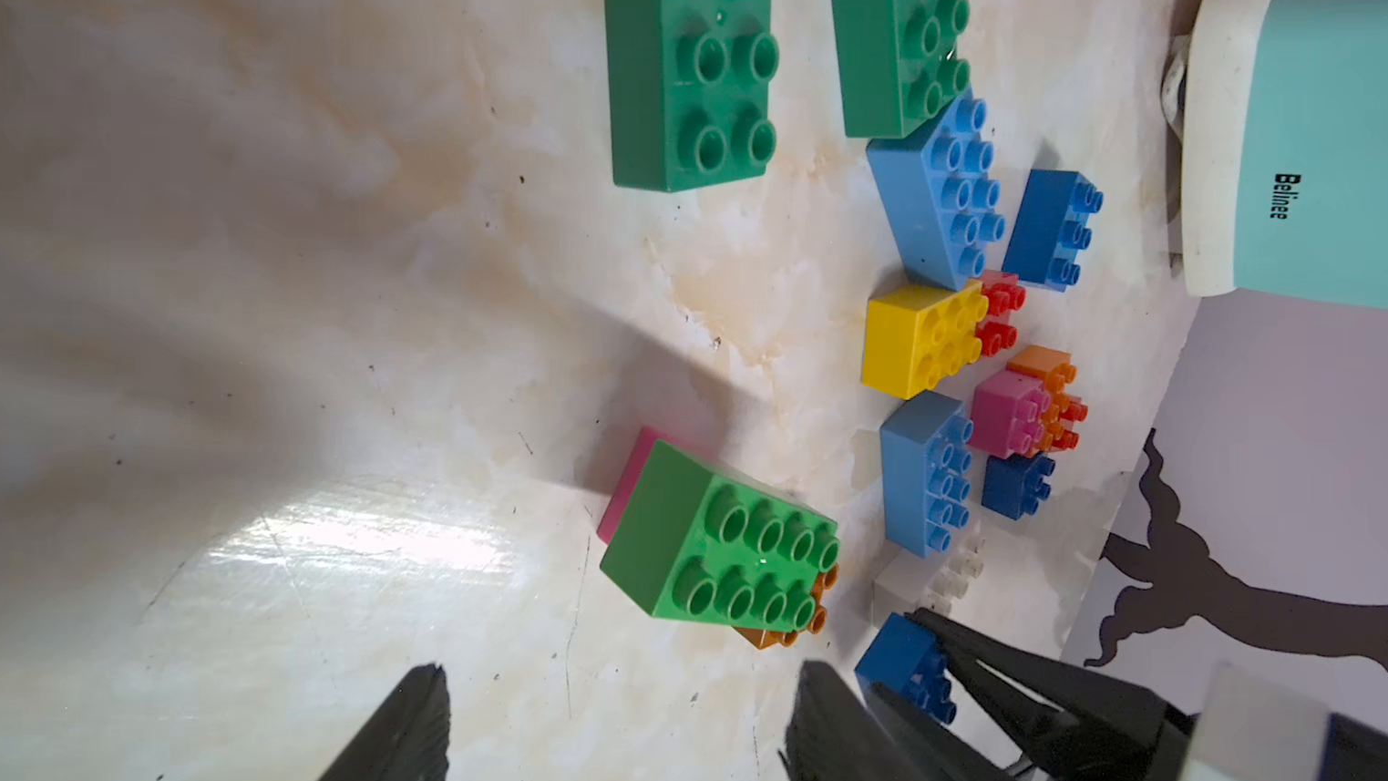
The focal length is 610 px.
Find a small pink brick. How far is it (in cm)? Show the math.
Position in the image: (1011, 399)
Opposite edges: (999, 457), (1016, 373)
Apparent size = sqrt((1016 - 999)^2 + (457 - 373)^2) = 86 px
Physical size: about 4.0 cm
Depth = focal length * physical size / apparent size = 610 * 4.0 / 86 = 28.4 cm
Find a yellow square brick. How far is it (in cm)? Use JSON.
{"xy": [920, 346], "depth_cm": 21.4}
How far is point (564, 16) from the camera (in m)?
0.121
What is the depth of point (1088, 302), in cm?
38.1
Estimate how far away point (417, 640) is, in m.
0.138
